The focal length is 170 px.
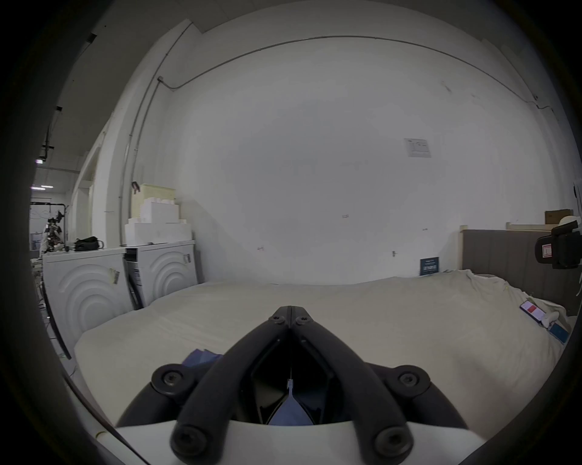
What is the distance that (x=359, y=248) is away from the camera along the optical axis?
1130mm

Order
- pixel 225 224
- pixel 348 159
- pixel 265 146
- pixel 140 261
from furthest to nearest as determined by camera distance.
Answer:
1. pixel 225 224
2. pixel 265 146
3. pixel 348 159
4. pixel 140 261

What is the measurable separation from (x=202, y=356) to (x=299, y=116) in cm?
159.3

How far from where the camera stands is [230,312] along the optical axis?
72.4 centimetres

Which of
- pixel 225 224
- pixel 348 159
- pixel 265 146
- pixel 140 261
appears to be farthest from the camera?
pixel 225 224

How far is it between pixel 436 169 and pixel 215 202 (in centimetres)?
185.3

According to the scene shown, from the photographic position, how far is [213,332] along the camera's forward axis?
542 mm

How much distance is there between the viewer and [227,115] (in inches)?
53.41

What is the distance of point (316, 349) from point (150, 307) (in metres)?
1.046

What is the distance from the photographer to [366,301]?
76.1cm

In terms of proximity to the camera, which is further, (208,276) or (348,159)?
(208,276)

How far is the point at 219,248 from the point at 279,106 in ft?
4.424

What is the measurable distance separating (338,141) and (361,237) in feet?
2.393

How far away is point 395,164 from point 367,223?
50.3cm

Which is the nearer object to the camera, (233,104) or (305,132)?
(305,132)

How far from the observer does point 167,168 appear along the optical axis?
155.2 centimetres

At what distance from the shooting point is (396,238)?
3.499 ft

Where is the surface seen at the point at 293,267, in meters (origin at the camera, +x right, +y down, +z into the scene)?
(0.016, 0.251, 1.236)

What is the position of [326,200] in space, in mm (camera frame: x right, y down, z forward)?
(243, -227, 1177)

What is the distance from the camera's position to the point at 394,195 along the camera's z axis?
106.3 centimetres

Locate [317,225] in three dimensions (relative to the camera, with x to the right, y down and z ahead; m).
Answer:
(0.179, -0.050, 1.195)

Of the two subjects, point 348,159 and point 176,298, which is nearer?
point 176,298

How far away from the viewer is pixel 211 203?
1397mm
